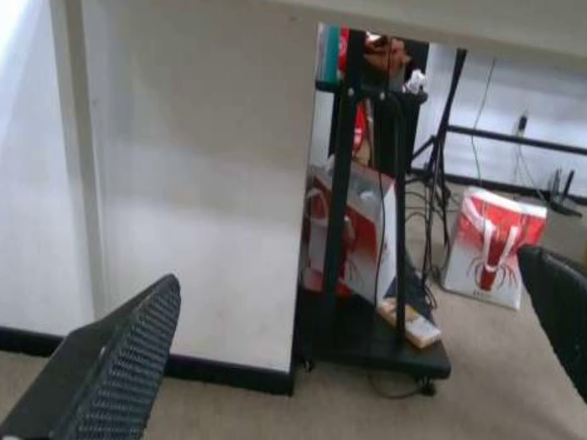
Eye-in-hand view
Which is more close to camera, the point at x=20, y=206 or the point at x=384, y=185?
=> the point at x=20, y=206
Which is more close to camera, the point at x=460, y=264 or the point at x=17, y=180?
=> the point at x=17, y=180
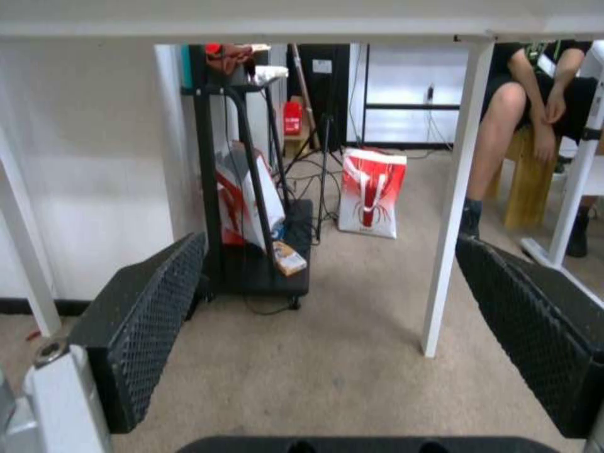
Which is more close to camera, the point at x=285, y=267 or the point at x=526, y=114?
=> the point at x=285, y=267
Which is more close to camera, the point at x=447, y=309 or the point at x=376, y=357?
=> the point at x=376, y=357
